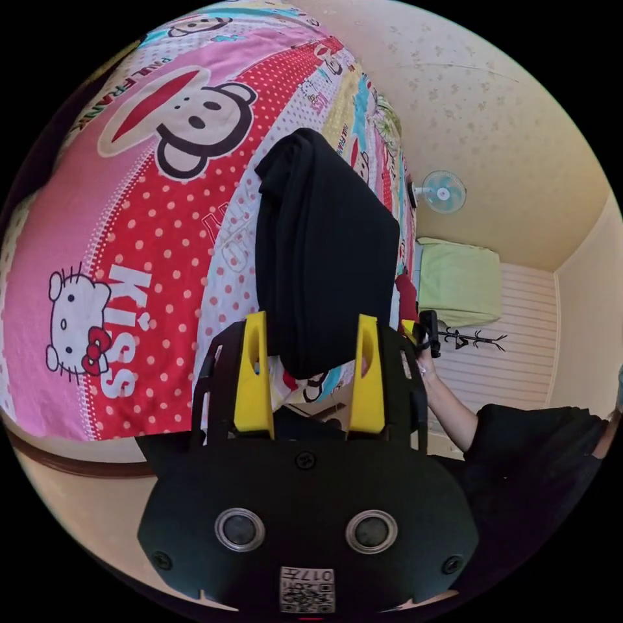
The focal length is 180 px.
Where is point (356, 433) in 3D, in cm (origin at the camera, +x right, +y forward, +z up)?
(1.6, 6.1, -4.4)

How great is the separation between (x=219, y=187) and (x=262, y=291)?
14.2 cm

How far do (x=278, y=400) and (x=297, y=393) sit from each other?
4.7 cm

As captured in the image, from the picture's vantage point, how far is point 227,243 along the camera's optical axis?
191 millimetres

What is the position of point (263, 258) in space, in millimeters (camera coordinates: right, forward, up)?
(-63, 218, 74)

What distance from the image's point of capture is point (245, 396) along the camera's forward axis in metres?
0.07

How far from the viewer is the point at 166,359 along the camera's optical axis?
0.472ft

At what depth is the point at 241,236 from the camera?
0.20 metres

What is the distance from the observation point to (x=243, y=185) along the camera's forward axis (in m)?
0.19

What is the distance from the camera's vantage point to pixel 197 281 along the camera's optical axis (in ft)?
0.55

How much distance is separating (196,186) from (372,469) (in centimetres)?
26.2

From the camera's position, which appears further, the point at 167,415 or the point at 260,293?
the point at 260,293

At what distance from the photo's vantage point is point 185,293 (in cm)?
15.8

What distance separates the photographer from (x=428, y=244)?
191.9 centimetres

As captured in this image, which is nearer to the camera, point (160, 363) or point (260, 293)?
point (160, 363)

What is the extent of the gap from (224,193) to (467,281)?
247.4cm

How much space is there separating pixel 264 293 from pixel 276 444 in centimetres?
19.6

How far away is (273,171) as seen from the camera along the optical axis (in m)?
0.19

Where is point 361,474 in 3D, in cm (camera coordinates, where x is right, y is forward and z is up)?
(1.4, 4.2, -4.6)

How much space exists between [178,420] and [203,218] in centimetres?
22.1
